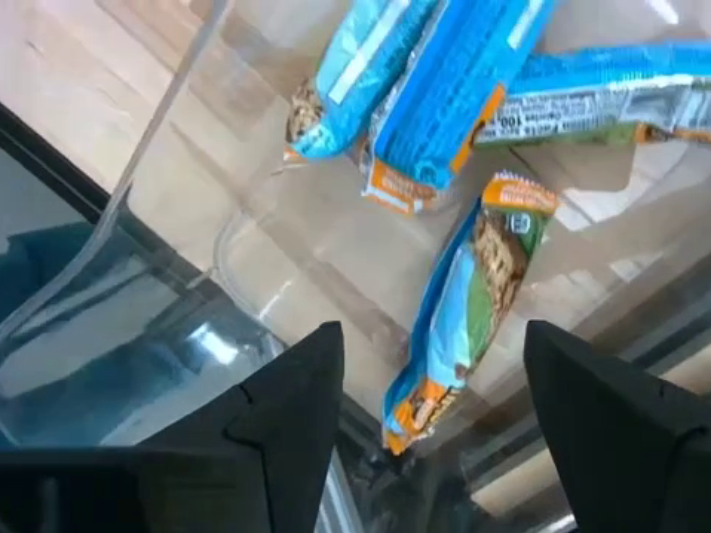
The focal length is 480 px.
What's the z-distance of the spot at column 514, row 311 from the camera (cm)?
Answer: The range from the camera to the spot at column 514, row 311 is 21.2 centimetres.
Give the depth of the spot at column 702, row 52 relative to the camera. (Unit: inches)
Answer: From the lens, the spot at column 702, row 52 is about 5.4 inches away.
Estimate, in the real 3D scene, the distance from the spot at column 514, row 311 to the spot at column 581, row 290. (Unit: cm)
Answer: The actual distance between the spot at column 514, row 311 and the spot at column 581, row 290 is close to 3.0 centimetres.
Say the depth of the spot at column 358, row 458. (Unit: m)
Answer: The depth of the spot at column 358, row 458 is 0.230 metres.
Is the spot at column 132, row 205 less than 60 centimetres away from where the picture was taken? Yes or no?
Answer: yes
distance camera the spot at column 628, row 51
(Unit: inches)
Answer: The camera sees the spot at column 628, row 51 at a depth of 5.5 inches.
